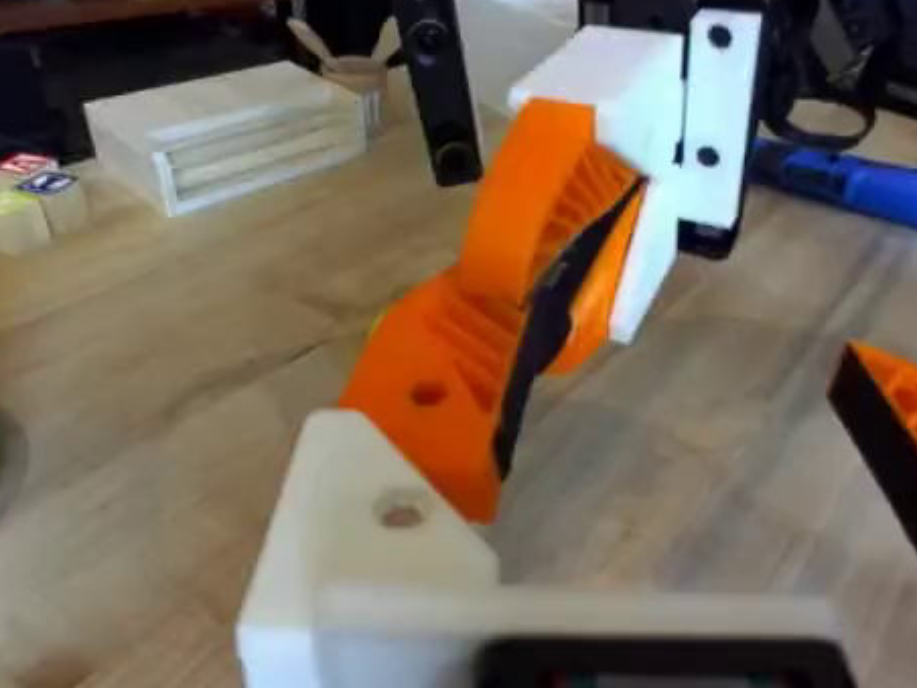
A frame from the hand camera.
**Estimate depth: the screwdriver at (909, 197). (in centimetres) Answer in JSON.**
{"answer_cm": 60.7}

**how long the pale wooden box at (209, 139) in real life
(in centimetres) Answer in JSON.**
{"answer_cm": 21.2}

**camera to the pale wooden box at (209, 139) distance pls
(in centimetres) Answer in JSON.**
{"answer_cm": 57.0}

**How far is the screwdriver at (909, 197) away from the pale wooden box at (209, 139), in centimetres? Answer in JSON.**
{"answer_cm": 56.3}

